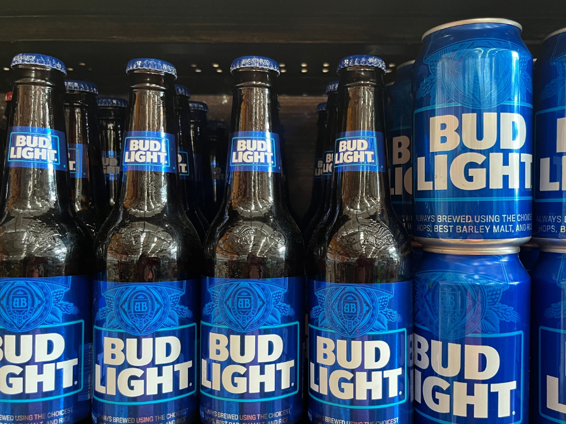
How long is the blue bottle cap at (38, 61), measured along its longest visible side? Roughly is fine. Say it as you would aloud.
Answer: Three centimetres
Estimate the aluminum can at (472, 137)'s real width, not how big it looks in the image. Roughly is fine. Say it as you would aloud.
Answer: Six centimetres
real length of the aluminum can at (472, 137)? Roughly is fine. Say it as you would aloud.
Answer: Twelve centimetres
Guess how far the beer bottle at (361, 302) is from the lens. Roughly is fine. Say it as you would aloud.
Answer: Twenty-nine centimetres
